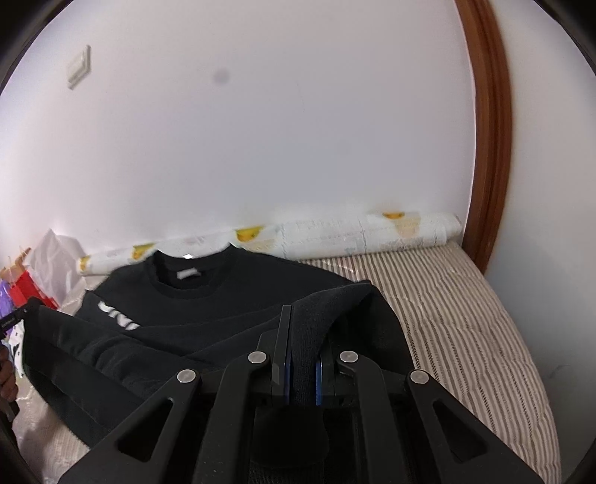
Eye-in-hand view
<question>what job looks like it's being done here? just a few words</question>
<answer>folding a piece of clothing</answer>
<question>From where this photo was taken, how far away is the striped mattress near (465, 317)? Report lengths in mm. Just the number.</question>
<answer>239</answer>
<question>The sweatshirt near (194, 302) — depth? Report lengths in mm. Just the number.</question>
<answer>306</answer>
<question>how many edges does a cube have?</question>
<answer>a cube has 12 edges.</answer>
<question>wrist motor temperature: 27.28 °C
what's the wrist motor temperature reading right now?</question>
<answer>the wrist motor is at 27.28 °C.</answer>
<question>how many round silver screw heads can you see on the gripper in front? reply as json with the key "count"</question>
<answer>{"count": 4}</answer>
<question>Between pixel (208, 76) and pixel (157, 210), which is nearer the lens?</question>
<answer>pixel (208, 76)</answer>
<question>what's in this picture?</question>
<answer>a gripper is holding part of a black long-sleeved top spread on a striped mattress, with a white wall behind it and some clutter off to the left.</answer>
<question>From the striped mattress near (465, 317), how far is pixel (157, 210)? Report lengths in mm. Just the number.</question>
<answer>530</answer>
